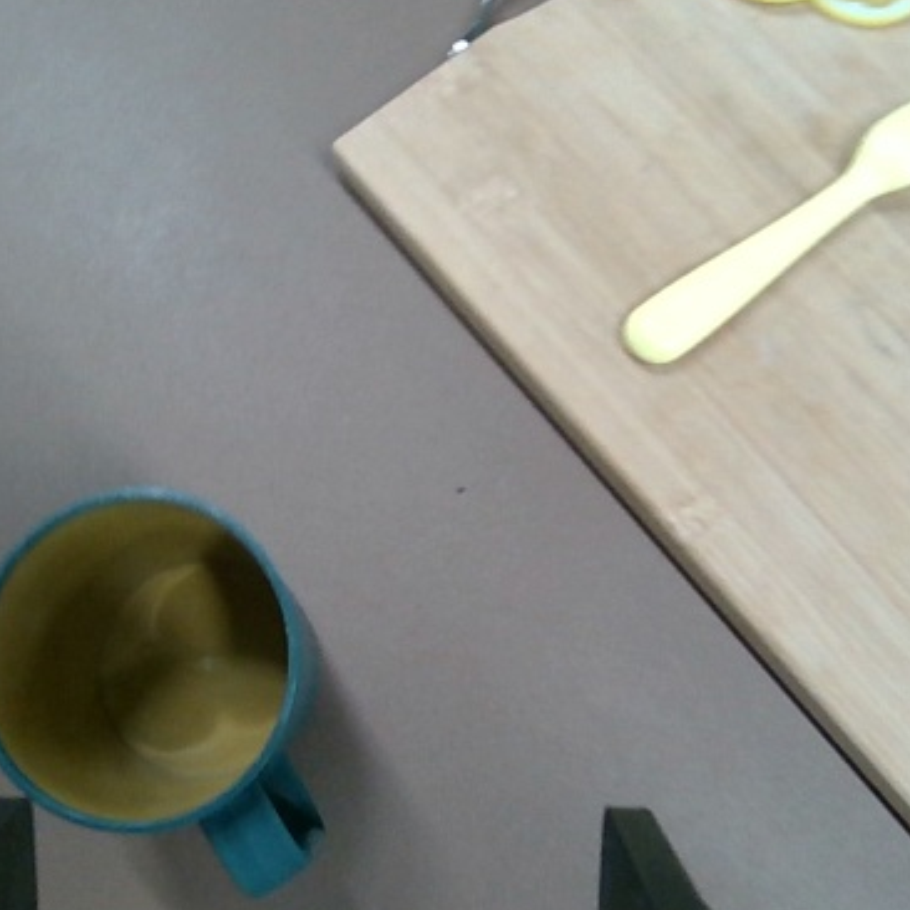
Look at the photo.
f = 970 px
Which side of the cup do I put my fingers on to slide it closer to the gripper, right or left, in the camera view? left
Which edge of the image, left or right, is the cup closer to than the gripper is? left
Is the left half of the image free of the handle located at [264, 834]? no
After applying np.flipud to the image, which would appear lower, the cup or the handle? the cup
Nudging the handle so it sits nearer the image's vertical centre line means moving it which way, left or right? right
